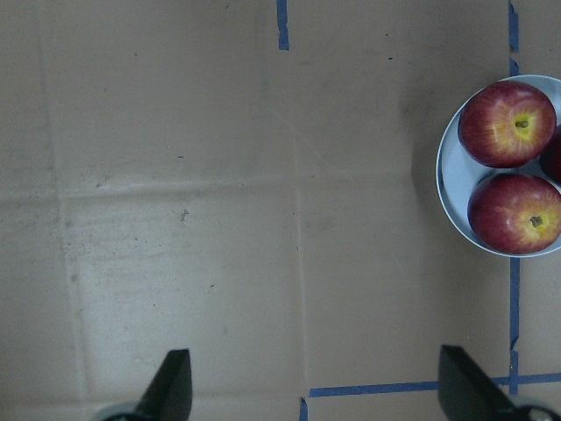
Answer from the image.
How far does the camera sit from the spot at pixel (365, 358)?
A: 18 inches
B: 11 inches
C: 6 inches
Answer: A
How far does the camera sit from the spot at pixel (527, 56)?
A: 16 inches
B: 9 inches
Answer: A
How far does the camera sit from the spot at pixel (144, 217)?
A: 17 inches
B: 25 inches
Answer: A
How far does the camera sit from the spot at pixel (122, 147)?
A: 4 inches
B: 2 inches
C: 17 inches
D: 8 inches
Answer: C
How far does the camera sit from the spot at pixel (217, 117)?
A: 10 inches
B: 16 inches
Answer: B
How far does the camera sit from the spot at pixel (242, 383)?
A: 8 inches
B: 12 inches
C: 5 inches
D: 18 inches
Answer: D
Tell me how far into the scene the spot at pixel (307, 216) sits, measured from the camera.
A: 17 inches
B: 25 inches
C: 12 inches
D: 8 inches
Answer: A
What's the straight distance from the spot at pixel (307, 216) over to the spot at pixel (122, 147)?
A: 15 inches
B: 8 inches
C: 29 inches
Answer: B
